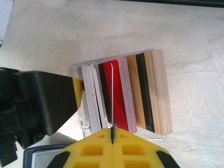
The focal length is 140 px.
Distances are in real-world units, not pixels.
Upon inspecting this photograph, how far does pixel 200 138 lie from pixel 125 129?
144mm

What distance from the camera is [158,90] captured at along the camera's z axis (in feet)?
0.434

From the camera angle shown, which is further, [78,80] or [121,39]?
[121,39]

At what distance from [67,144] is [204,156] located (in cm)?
22.6

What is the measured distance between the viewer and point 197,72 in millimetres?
205

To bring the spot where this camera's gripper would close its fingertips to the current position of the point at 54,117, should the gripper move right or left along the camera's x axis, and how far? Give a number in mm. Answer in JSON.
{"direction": "left", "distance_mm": 53}

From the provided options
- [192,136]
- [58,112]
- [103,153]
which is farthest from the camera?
[192,136]

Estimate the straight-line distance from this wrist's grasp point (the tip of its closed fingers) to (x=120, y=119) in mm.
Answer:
69

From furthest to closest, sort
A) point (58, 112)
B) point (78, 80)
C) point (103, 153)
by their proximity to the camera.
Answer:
point (78, 80), point (58, 112), point (103, 153)

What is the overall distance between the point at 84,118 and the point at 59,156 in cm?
16.7

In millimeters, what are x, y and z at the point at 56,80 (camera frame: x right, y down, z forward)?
(-49, -4, 125)

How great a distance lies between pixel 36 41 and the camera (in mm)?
213

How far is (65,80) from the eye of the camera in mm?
133

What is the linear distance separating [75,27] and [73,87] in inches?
4.37

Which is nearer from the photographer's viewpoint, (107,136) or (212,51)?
(107,136)

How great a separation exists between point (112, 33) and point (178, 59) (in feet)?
0.350

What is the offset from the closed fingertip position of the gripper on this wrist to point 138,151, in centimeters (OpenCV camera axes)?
(1.3, 0.0, -2.2)

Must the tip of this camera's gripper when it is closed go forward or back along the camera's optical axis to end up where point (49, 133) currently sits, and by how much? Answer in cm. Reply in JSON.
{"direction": "forward", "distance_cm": 3.1}

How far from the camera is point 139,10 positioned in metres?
0.199

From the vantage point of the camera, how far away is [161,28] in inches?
7.88

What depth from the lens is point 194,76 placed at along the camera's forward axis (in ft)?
0.675

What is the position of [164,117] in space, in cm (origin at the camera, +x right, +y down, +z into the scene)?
(5.3, 3.3, 13.6)

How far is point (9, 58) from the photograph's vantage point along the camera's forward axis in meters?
0.219

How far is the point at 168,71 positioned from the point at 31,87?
0.181m

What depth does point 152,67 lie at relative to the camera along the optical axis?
13.1 cm

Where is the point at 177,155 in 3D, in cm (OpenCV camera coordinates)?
(11.0, 11.7, 22.3)

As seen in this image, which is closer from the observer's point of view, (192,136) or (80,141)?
(80,141)
